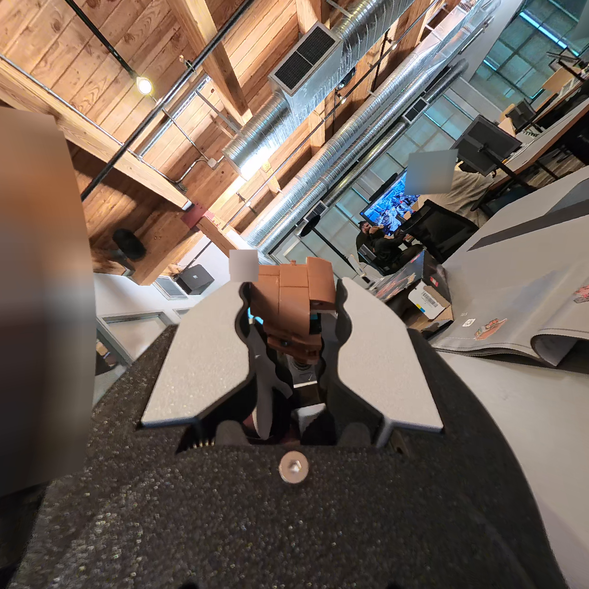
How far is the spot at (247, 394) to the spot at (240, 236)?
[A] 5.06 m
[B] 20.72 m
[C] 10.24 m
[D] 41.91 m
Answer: A
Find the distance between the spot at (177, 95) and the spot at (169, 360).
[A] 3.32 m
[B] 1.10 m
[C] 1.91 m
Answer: A
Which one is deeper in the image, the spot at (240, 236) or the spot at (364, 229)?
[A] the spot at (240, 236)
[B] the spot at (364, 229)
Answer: A
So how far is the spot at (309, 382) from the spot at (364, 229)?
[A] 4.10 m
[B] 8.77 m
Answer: A
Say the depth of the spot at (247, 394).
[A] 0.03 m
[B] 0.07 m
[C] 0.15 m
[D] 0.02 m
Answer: B
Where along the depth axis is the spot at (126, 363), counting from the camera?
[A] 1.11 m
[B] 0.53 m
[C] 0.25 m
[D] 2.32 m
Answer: D
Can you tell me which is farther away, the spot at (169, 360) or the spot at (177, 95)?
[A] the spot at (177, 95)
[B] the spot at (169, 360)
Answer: A
